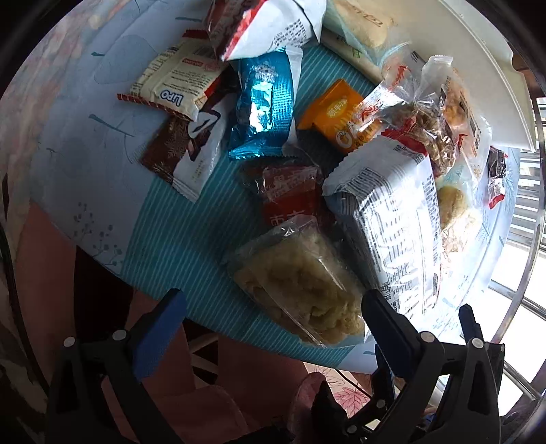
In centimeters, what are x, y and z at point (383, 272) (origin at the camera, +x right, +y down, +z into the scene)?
(6.2, 2.3, 10.2)

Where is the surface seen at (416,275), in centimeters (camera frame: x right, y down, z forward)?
(9.5, 2.9, 11.2)

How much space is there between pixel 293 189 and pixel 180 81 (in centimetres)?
11.0

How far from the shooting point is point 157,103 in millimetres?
112

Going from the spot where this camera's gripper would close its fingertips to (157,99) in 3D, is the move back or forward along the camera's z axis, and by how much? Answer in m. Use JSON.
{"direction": "back", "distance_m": 0.021}

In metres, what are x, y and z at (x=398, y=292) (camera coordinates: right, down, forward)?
(0.080, 0.039, 0.110)

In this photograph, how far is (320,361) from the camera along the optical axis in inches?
7.15

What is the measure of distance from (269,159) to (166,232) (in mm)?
93

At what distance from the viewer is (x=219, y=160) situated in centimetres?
13.7

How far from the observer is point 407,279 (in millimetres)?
110

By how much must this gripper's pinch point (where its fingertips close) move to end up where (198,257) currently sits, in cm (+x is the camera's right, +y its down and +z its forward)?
(-5.4, -1.5, 2.0)

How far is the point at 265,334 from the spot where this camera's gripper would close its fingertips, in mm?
67

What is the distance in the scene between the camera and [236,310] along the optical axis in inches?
6.36

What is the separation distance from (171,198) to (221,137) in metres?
0.057

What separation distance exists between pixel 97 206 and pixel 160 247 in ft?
0.246

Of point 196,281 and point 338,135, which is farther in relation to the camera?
point 196,281

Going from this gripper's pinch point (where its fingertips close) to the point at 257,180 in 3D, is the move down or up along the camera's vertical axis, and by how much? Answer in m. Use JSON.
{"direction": "up", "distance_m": 0.067}

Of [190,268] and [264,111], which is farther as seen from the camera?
[190,268]

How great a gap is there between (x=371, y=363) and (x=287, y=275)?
0.181 meters

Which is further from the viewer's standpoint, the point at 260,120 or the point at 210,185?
the point at 210,185

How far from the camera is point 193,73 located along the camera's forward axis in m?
0.108

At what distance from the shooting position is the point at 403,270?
106 millimetres

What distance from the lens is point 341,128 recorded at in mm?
123

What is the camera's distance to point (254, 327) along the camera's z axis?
166 millimetres

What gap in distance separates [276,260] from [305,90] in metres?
0.125
